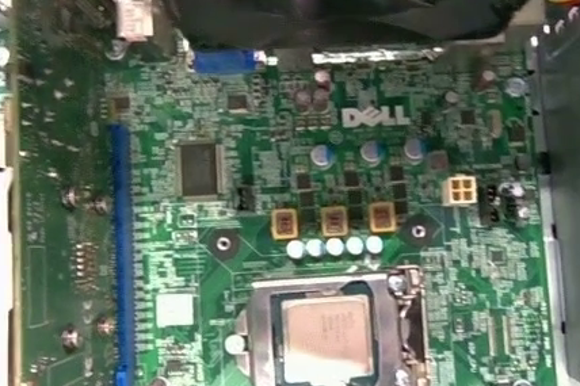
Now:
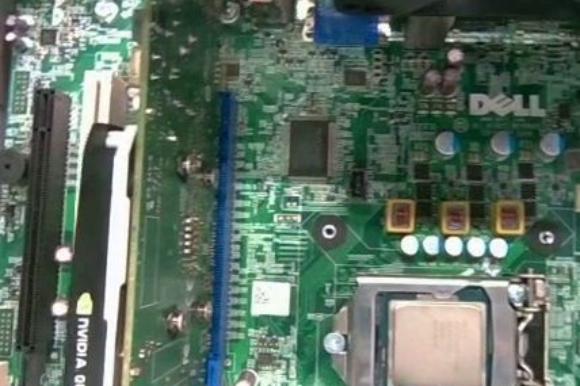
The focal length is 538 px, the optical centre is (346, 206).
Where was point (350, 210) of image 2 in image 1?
[241, 222]
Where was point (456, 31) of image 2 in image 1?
[324, 54]
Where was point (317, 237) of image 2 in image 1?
[213, 250]
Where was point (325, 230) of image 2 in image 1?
[220, 243]
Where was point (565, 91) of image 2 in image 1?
[426, 100]
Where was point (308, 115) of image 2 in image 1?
[196, 139]
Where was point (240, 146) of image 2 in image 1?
[135, 173]
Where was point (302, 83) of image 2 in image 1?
[189, 110]
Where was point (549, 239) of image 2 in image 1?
[421, 232]
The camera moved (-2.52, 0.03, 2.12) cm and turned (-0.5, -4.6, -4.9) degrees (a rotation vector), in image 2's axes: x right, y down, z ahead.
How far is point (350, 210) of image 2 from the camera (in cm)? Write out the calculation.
In image 1: (241, 222)
Lens distortion: small
Corrected for the turn = (241, 222) rotated by (0.5, 4.6, 4.9) degrees = (284, 210)
Parallax in x = 284 - 350 = -66 px
Pixels from centre = 284 - 346 = -62 px
Depth = (focal length * move right - pixels from centre * move ahead) / parallax = (538 * (-2.52) - (-62) * 2.12) / (-66) = (-1355.76 - (-131.44)) / (-66) = -1224.32 / (-66) = 18.6 cm
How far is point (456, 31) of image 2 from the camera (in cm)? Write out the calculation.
In image 1: (324, 54)
Lens distortion: small
Corrected for the turn = (324, 54) rotated by (0.5, 4.6, 4.9) degrees = (380, 49)
Parallax in x = 380 - 456 = -76 px
Pixels from centre = 380 - 346 = 34 px
Depth = (focal length * move right - pixels from centre * move ahead) / parallax = (538 * (-2.52) - 34 * 2.12) / (-76) = (-1355.76 - 72.08) / (-76) = -1427.84 / (-76) = 18.8 cm
